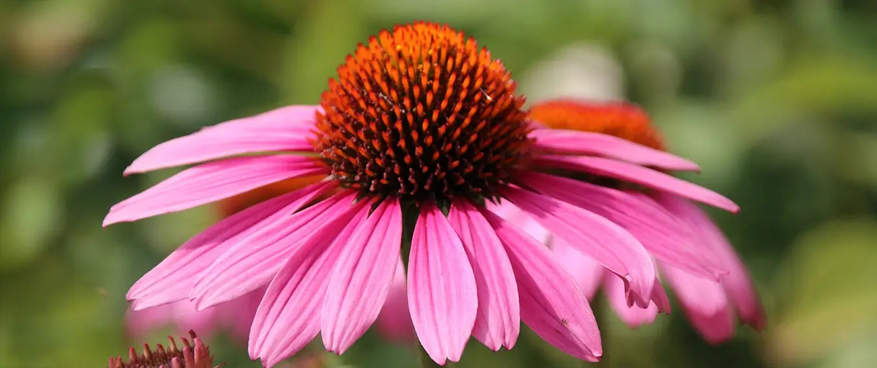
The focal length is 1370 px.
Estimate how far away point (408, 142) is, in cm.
22.3
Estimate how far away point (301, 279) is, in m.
0.193
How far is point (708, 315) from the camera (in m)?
0.249
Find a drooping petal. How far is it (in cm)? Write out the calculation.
Position in the image: (210, 184)
Edges: (103, 220), (312, 158)
Span in pixels = sqrt((312 - 103)^2 + (220 - 158)^2) = 218 px
Real span: about 3.4 cm
Distance from the camera = focal length * real span / span in pixels = 1370 * 3.4 / 218 = 21.4 cm
